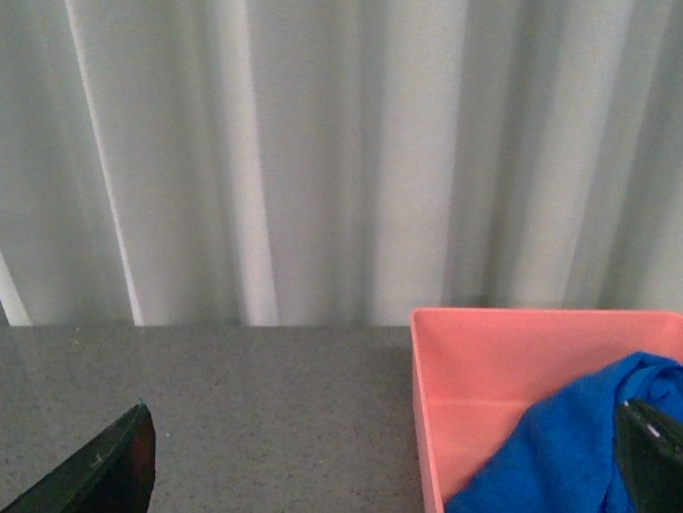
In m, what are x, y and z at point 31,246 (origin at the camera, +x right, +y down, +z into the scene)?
(-0.368, -0.012, 0.643)

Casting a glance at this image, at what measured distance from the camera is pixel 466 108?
1.858 ft

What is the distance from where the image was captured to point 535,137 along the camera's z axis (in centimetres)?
57.9

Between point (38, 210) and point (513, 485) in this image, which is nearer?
point (513, 485)

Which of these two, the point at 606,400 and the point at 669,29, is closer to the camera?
the point at 606,400

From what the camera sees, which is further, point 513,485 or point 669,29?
point 669,29

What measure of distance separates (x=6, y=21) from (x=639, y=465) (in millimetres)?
648

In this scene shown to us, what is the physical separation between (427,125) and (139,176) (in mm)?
309

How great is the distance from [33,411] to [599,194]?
627mm

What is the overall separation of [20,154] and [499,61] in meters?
0.515

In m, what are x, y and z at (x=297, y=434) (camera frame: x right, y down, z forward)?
(-0.042, 0.167, 0.506)

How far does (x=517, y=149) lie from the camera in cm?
59.8

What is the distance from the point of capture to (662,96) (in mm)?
579

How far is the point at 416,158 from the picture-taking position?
0.583 m

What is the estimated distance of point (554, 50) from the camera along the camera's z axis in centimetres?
53.5

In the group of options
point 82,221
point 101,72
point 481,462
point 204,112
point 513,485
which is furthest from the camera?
point 82,221

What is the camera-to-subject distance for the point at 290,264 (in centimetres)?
64.2

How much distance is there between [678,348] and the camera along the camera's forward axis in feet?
1.613

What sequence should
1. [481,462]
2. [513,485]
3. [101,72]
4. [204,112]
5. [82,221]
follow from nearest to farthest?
1. [513,485]
2. [481,462]
3. [101,72]
4. [204,112]
5. [82,221]

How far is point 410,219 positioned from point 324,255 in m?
0.111

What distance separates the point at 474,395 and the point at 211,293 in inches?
13.77

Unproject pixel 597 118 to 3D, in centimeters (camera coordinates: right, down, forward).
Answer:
(24.6, -13.2, 54.4)

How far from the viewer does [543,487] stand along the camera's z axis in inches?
15.91
